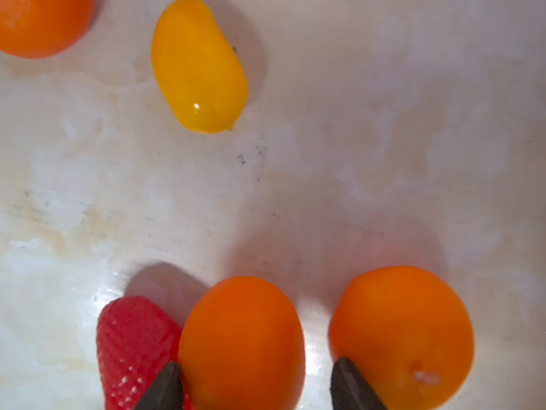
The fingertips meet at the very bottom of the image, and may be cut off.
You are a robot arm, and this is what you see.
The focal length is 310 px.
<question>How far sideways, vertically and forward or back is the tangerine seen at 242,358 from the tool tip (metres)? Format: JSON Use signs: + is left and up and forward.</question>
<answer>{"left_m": 0.005, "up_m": 0.014, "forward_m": -0.004}</answer>
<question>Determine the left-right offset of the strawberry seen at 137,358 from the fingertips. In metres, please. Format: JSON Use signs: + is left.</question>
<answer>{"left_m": 0.041}</answer>
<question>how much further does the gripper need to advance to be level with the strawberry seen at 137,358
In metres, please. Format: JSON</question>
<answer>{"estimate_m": 0.009}</answer>
